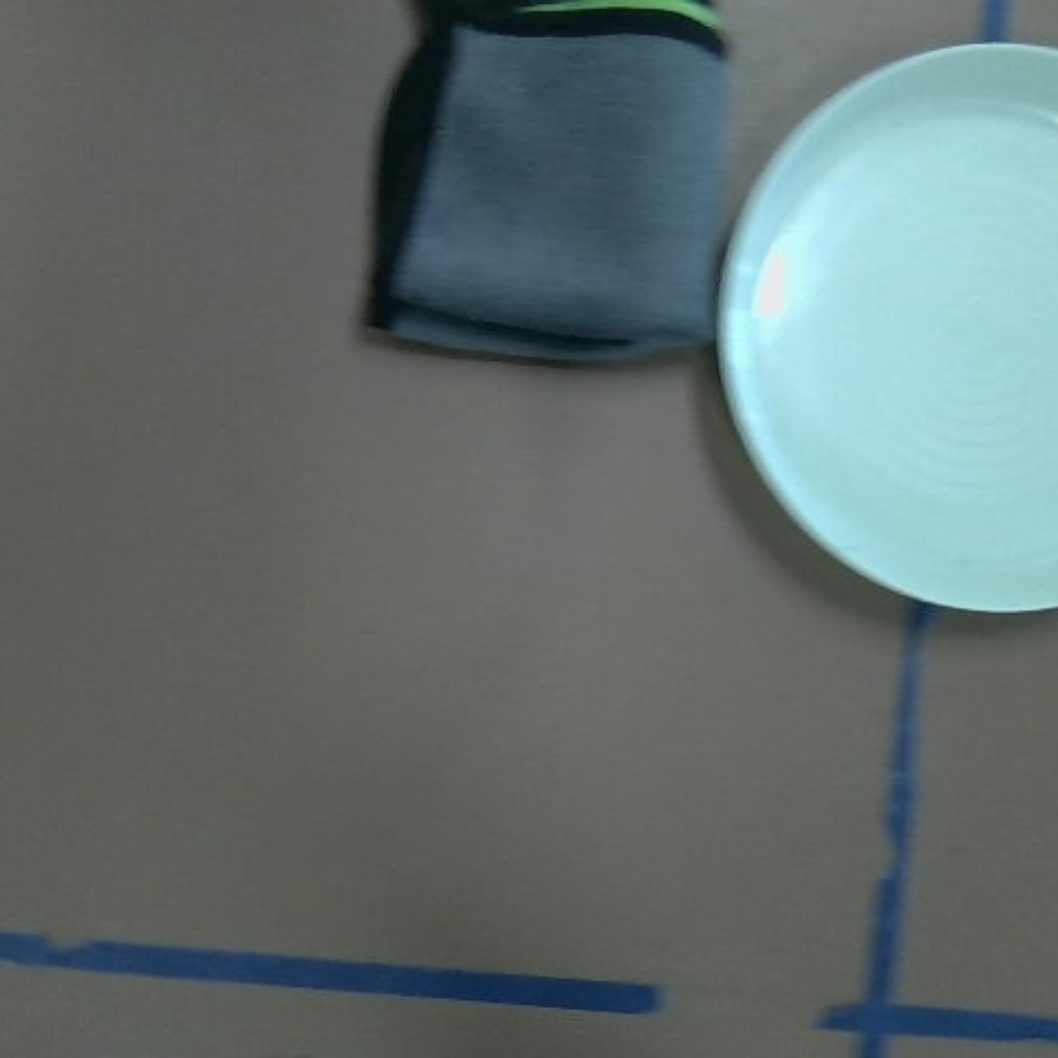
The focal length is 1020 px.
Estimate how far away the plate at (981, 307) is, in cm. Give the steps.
True size ≈ 19.0 cm
Opposite edges: (981, 45), (981, 609)
Size in the image = 609 - 45 = 564 px
Depth = focal length × true size / size in the image = 1020 × 19.0 / 564 = 34.4 cm
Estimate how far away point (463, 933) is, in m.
0.333
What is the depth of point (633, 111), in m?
0.327
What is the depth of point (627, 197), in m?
0.327
